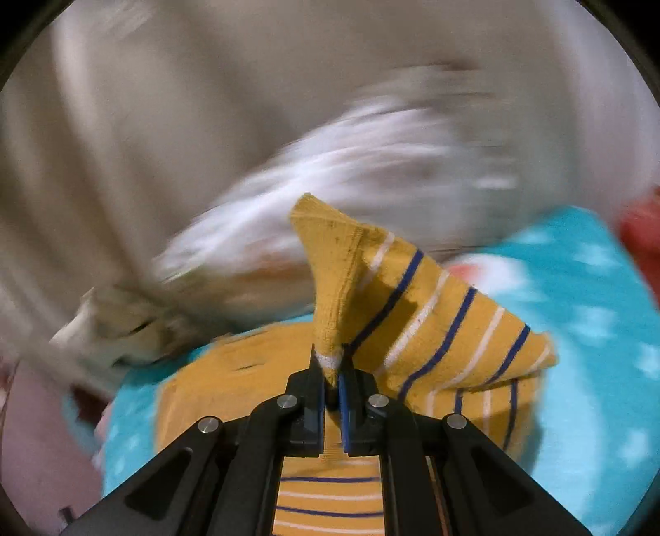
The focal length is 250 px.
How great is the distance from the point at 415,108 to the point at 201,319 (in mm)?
510

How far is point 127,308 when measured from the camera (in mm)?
346

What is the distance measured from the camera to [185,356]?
46.2 cm

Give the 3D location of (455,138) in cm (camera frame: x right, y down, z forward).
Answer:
(12.9, -14.4, 19.8)

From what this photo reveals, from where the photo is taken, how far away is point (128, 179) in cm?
24.7

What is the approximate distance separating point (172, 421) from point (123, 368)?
0.226m

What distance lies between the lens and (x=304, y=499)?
7.53 inches

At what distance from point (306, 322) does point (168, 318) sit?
1.034 ft

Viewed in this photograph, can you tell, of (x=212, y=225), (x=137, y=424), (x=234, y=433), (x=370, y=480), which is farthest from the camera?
(x=137, y=424)

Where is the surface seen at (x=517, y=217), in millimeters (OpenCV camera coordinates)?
(263, -90, 267)

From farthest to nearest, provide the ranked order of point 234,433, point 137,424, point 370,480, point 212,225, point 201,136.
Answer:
point 137,424, point 212,225, point 201,136, point 370,480, point 234,433

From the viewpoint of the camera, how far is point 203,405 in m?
0.335

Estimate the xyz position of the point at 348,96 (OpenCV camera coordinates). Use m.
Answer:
(0.023, -0.188, 0.205)

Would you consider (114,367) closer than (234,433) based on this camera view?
No

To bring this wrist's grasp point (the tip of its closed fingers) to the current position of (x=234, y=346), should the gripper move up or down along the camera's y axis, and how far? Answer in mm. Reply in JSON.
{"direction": "down", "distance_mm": 67}

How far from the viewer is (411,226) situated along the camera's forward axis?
263mm

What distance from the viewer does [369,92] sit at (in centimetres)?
19.2

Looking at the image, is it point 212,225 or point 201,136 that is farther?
point 212,225

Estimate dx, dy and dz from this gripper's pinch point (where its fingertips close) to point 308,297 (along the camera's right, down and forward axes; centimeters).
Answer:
(-2.4, -1.8, 21.6)

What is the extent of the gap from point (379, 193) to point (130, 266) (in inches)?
16.63

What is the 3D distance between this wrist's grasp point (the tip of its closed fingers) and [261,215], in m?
0.188

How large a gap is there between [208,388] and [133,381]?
38.3 centimetres

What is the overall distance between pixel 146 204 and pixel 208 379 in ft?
0.945

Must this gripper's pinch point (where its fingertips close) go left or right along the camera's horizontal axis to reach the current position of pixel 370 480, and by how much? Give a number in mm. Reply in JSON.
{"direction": "right", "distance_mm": 40}

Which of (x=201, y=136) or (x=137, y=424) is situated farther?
(x=137, y=424)

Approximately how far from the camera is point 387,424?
6.8 cm

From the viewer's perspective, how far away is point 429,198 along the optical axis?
0.242 meters
